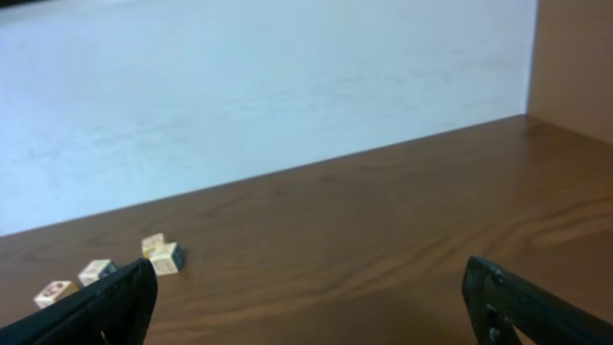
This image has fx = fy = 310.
What vertical offset, in the gripper frame, lies between the white cube near <58, 288> and the gripper's approach axis?
A: 22.5 centimetres down B: 22.5 centimetres up
A: 22.5 centimetres down
How far is it, along the gripper's heading, from the fingertips to the white cube near <58, 288>?
A: 11.8 centimetres B: 3.5 centimetres C: 21.7 centimetres D: 6.5 centimetres
C: 21.7 centimetres
From the jaws, how far left or right is the white cube near <58, 288>?
A: 31.0 centimetres right B: 31.0 centimetres left
B: 31.0 centimetres left
left or right of the gripper, the block near <101, 267>?
A: left B: right
A: left
Give the along-axis distance from the fingertip plane to the block near <101, 267>.
A: 9.4 centimetres B: 15.2 centimetres C: 24.7 centimetres D: 5.8 centimetres
C: 24.7 centimetres
